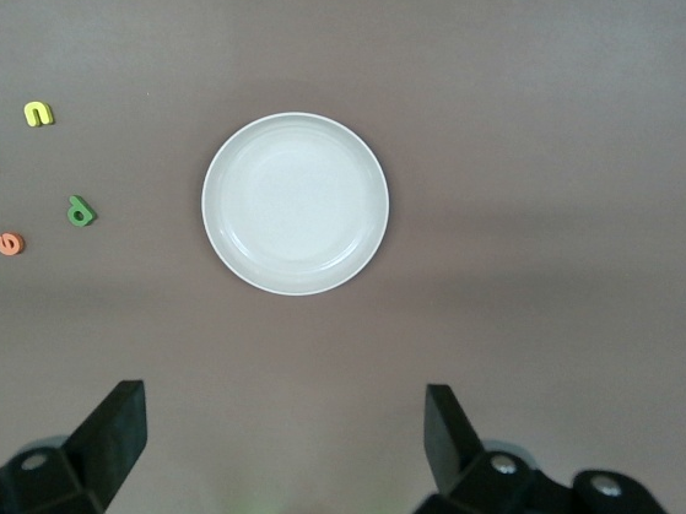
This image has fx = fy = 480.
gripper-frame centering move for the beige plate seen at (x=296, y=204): left: 13 millimetres, up: 37 millimetres
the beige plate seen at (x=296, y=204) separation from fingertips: 369 millimetres
